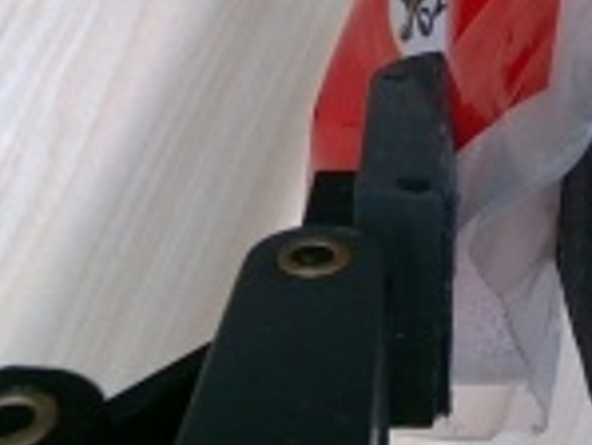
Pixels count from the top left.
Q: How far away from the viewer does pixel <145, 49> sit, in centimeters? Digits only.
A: 34.3
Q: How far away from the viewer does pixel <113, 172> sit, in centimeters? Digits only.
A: 33.2
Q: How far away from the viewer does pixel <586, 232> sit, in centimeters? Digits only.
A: 8.9
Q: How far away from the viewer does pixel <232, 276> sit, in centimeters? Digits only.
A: 32.4
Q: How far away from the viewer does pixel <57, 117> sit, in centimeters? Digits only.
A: 33.6
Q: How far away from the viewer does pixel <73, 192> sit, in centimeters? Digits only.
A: 33.1
